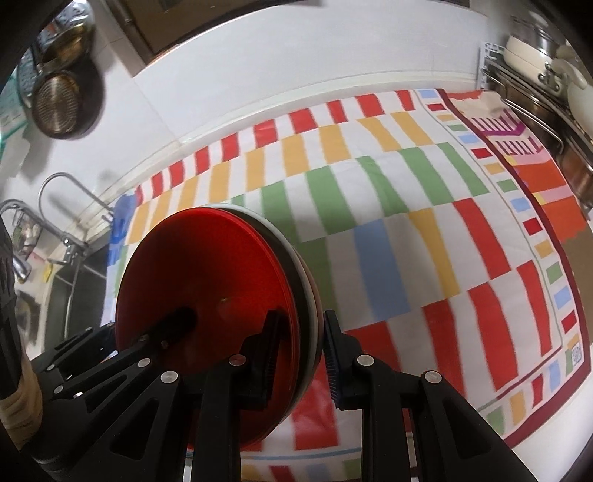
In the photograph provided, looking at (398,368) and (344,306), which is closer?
(398,368)

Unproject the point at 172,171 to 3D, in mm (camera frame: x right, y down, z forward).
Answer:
(-259, -169, 391)

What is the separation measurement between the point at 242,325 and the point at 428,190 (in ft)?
0.815

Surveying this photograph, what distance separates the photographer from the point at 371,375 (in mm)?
68

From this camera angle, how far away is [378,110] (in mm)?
325

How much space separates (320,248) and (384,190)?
107mm

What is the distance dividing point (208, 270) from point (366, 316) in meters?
0.141

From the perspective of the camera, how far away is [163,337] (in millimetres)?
113

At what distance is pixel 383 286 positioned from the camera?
0.205 meters

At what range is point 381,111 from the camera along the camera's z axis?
1.064 feet

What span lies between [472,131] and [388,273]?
1.039 ft

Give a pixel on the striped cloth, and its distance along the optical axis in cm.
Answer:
(407,207), 23.4 cm

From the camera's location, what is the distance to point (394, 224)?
22.9cm

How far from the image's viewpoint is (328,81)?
0.326 metres

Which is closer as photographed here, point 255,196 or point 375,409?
point 375,409

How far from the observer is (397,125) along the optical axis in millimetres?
303

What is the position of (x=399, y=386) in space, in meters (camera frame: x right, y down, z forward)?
(0.035, 0.047, 0.066)

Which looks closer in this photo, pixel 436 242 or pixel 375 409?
pixel 375 409
